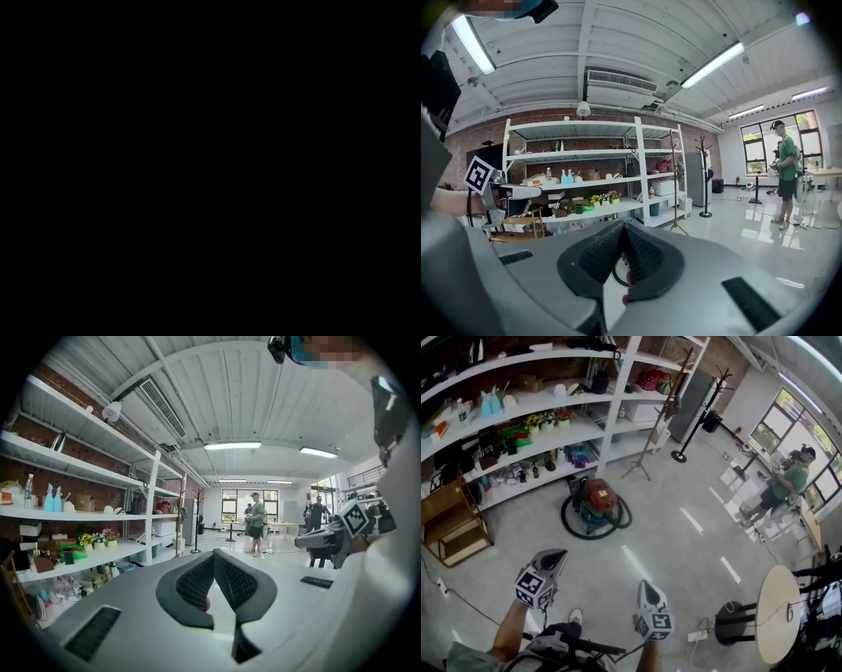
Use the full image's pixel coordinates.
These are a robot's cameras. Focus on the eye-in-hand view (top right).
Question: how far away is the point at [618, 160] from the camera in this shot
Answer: 2.13 m.

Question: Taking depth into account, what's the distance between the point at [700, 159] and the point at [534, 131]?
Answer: 3.46 m.

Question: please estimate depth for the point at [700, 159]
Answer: 2.45 m.

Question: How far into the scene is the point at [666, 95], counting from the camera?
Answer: 2.16 m.

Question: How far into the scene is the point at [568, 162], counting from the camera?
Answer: 1.74 m.

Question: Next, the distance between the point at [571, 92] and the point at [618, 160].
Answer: 1.77 m.

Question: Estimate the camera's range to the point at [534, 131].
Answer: 1.17 m.

